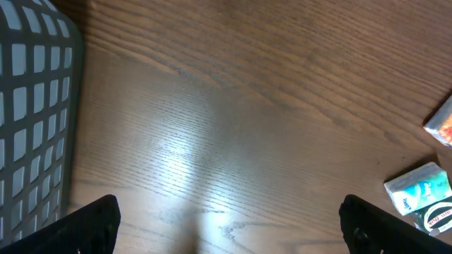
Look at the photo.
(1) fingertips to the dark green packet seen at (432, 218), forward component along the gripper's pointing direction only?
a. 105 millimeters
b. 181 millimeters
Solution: b
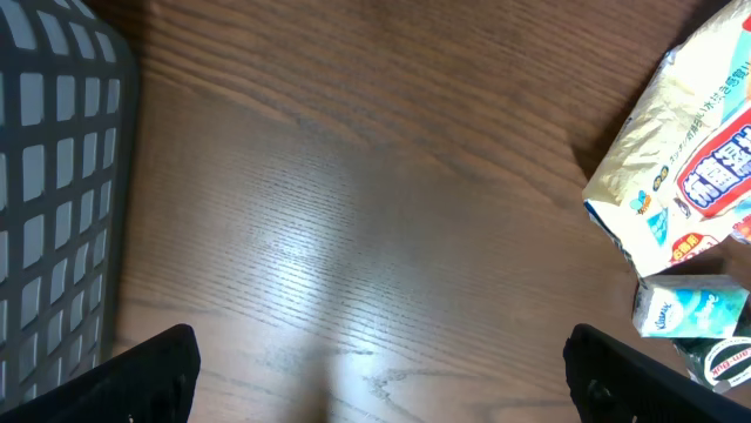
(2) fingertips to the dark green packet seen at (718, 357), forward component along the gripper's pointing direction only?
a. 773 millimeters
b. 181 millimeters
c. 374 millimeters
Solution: b
